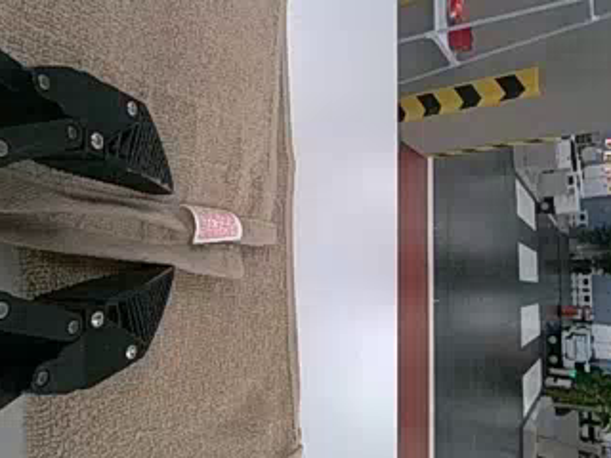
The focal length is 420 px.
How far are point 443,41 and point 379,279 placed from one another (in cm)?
166.0

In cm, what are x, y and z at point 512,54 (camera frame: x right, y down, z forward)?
(93.1, -78.6, 182.4)

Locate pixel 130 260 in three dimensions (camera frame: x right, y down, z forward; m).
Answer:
(-0.082, 0.015, 0.195)

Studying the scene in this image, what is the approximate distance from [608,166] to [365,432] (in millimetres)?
14016

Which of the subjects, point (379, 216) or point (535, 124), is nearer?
point (379, 216)

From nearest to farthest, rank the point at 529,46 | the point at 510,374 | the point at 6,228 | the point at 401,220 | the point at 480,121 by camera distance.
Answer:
1. the point at 6,228
2. the point at 529,46
3. the point at 480,121
4. the point at 401,220
5. the point at 510,374

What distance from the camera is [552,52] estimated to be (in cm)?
173.5

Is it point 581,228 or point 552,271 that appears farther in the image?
point 581,228

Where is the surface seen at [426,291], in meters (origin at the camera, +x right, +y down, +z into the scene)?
(0.853, 0.436, 2.893)

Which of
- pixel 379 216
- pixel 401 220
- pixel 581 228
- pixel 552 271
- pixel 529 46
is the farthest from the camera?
pixel 581 228

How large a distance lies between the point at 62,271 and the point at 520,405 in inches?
256.56

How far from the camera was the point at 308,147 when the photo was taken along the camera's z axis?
1.097 ft

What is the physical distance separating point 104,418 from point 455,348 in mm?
3585

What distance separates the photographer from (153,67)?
0.216m

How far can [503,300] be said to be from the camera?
4891 mm

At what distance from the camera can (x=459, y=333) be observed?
136.66 inches

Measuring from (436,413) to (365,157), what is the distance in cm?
305.6

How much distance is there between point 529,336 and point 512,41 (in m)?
5.760

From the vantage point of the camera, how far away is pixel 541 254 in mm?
7882

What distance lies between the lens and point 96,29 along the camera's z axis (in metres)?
0.193

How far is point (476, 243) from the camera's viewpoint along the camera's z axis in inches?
160.01

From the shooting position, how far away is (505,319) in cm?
496.2

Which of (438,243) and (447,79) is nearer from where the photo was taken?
(447,79)
